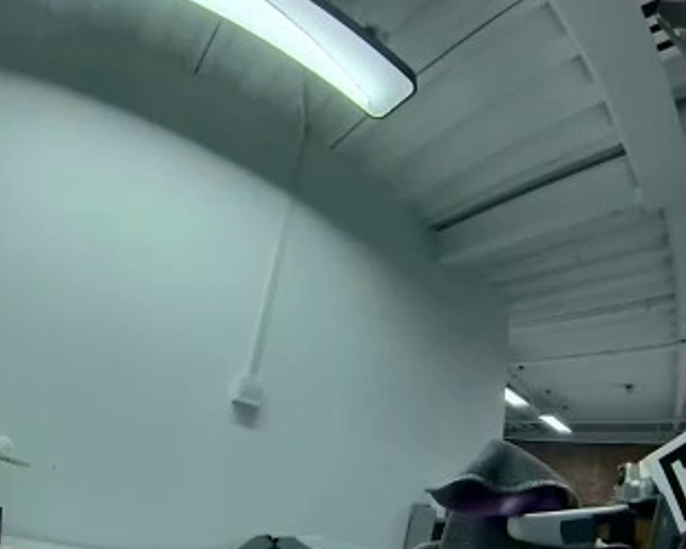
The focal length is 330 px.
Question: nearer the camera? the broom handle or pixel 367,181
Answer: Not found

Question: Find out if the bunched cloth is farther than 60 centimeters from the camera
Answer: No

